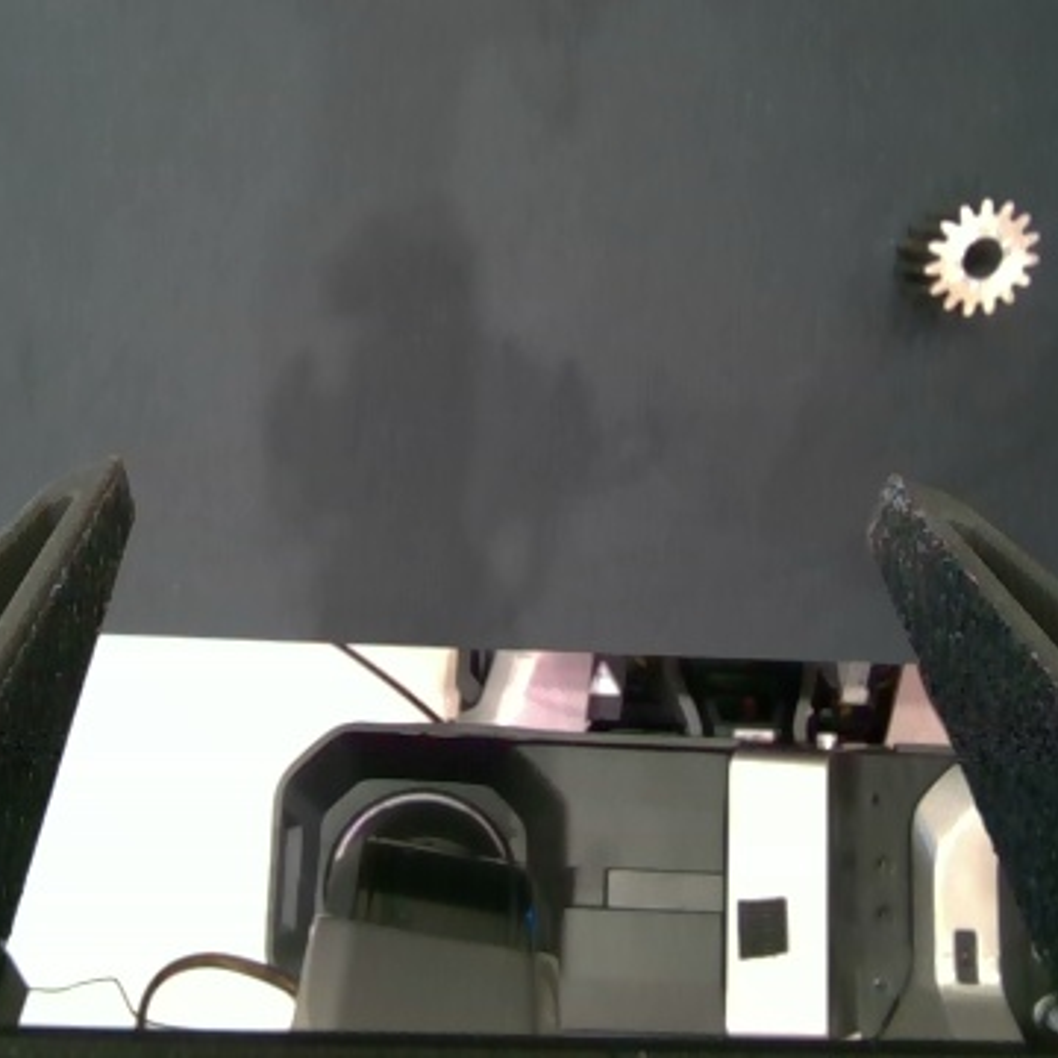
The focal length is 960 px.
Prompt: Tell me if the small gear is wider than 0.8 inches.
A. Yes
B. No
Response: A.

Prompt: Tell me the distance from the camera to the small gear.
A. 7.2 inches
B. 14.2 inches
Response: B.

